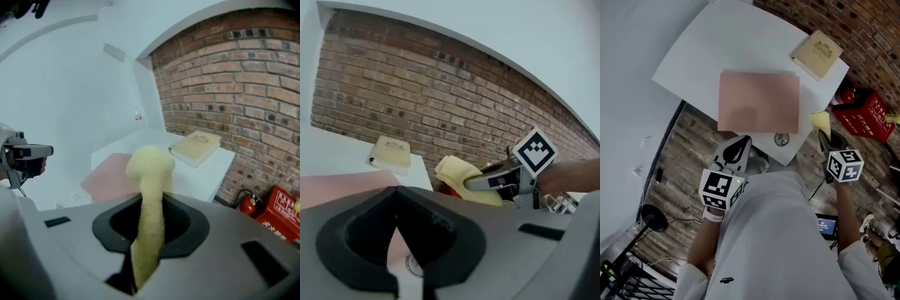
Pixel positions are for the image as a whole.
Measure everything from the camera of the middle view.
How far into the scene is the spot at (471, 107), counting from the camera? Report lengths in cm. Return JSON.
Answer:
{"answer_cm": 96}
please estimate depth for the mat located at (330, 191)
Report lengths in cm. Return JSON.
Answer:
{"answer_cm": 24}
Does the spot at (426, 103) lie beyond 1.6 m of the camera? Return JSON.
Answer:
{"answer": false}
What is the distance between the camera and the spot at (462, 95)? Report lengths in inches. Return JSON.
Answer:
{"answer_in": 35}
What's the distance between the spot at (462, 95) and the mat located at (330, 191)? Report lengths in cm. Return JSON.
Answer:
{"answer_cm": 87}
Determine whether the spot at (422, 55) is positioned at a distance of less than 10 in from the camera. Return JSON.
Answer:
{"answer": false}
